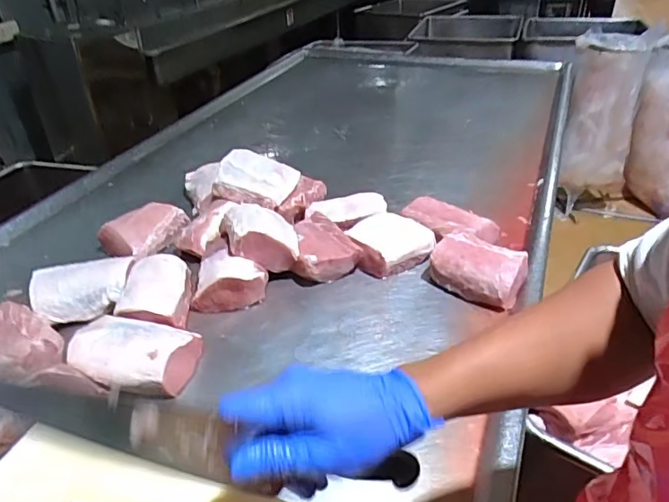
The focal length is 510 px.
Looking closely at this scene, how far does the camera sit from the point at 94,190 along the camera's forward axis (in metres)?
1.405

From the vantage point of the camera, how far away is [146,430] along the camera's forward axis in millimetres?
294

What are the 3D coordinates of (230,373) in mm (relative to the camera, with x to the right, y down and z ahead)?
(-161, 188, 781)

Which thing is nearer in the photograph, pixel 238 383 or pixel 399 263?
pixel 238 383

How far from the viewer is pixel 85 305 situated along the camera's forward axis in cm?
89.0

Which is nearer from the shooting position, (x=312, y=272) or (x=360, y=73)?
(x=312, y=272)

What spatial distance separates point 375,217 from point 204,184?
16.95 inches

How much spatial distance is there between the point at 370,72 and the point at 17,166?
1.457m

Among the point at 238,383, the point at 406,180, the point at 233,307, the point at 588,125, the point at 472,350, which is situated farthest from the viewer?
the point at 588,125

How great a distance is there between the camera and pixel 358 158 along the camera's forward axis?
1.345m

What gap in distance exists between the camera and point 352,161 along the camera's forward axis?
134.7 centimetres

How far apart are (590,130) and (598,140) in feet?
0.287

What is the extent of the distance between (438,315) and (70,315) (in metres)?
0.639

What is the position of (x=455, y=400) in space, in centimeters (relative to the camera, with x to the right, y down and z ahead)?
(8.6, 10.6, 36.2)

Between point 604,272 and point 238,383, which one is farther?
point 238,383

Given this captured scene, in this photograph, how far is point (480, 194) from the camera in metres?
1.224

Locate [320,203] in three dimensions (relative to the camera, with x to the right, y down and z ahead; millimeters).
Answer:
(-30, -101, 1085)

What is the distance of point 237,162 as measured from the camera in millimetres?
1128

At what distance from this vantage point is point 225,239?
97.8 cm

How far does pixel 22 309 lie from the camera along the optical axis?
2.825 ft

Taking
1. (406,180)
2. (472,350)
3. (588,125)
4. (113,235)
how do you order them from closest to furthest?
(472,350) → (113,235) → (406,180) → (588,125)

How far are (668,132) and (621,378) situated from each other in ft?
8.478

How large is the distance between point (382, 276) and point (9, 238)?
890 millimetres
